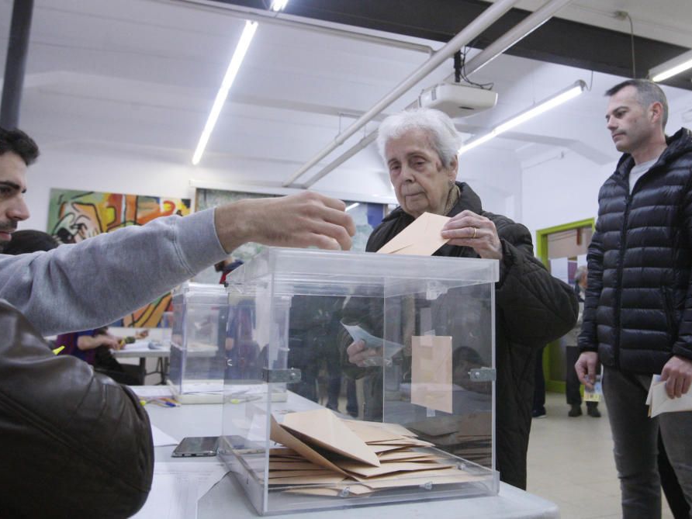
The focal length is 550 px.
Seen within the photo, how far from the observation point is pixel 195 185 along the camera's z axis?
750 centimetres

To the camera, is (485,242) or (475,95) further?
(475,95)

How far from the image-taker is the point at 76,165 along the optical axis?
7177 millimetres

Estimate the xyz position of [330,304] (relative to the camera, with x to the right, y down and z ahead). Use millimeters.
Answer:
(-22, 65, 790)

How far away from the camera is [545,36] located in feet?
13.9

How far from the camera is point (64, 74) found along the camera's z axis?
17.9 ft

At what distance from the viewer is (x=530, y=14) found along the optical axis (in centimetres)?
396

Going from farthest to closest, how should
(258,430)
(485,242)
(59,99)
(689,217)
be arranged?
(59,99) > (689,217) > (485,242) > (258,430)

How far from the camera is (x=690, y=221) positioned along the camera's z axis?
5.60 feet

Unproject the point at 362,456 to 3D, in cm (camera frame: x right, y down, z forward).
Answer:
(2, 25, 69)

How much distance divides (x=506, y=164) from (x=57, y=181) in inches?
249

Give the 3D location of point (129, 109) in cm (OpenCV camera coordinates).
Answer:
(-264, -182, 668)

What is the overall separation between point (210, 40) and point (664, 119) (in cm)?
419

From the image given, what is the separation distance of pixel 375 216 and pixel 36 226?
4.61 m

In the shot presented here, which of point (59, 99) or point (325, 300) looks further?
point (59, 99)

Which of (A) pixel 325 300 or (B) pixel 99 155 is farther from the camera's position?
(B) pixel 99 155

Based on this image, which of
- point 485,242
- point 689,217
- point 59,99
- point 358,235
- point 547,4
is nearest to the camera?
point 485,242

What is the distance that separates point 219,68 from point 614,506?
4915mm

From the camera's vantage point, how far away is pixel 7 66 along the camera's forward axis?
151 inches

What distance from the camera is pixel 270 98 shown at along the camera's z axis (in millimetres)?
6005

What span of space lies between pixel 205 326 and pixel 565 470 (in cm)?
257

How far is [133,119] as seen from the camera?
694 cm

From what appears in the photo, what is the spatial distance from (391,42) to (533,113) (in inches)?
68.3
